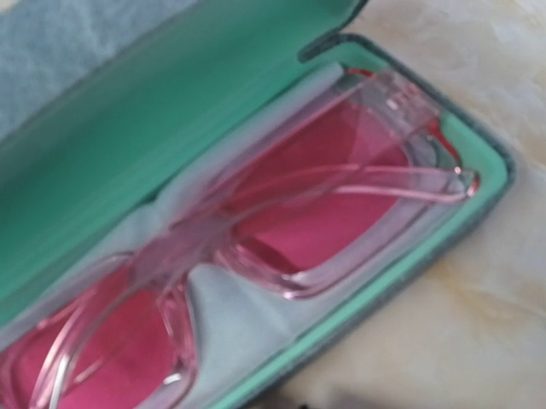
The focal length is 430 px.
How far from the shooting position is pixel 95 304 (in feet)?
0.375

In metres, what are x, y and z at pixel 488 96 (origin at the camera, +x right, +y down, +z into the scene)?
(0.068, -0.034, 0.125)

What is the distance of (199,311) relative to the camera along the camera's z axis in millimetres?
109

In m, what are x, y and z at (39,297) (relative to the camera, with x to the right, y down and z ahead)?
(-0.067, 0.027, 0.117)

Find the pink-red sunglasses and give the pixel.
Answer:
[324,204]

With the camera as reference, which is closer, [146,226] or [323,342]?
[323,342]

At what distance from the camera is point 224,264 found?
0.114 meters

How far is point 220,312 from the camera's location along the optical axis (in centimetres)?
10.6

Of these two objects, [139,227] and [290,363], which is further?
[139,227]

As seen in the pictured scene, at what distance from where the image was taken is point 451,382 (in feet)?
0.306

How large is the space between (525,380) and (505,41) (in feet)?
0.358

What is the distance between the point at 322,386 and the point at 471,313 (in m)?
0.040

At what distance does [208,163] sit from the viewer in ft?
0.425

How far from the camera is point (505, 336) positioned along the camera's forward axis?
95mm

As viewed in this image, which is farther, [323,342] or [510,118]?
[510,118]

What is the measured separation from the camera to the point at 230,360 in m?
0.098

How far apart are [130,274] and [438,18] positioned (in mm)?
134
